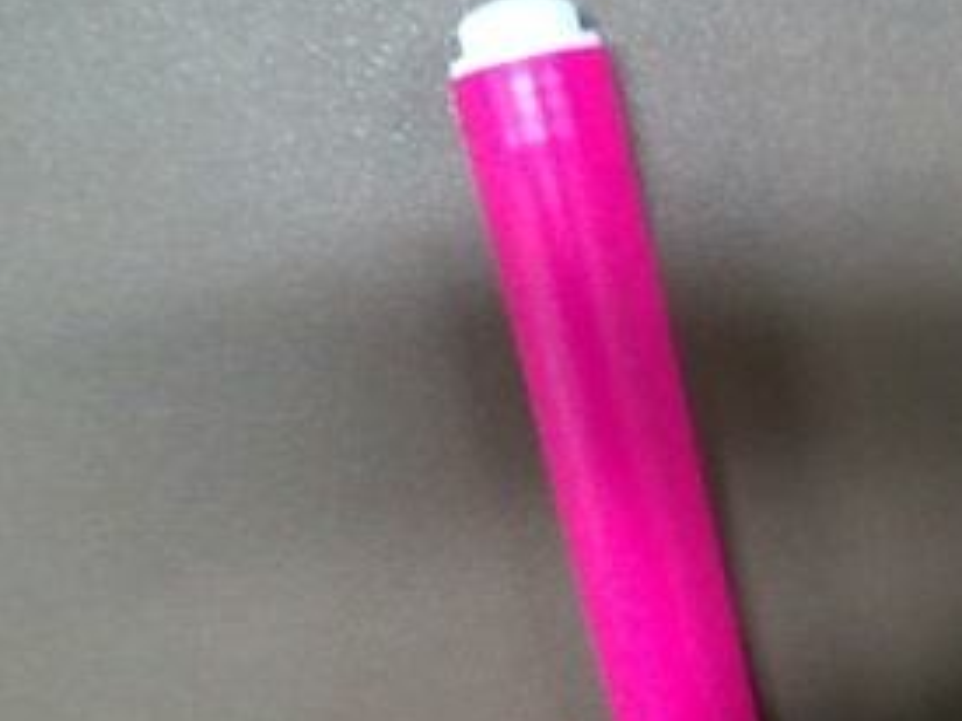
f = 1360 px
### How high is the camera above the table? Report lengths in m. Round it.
0.14 m.

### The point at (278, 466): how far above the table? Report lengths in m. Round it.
0.00 m.

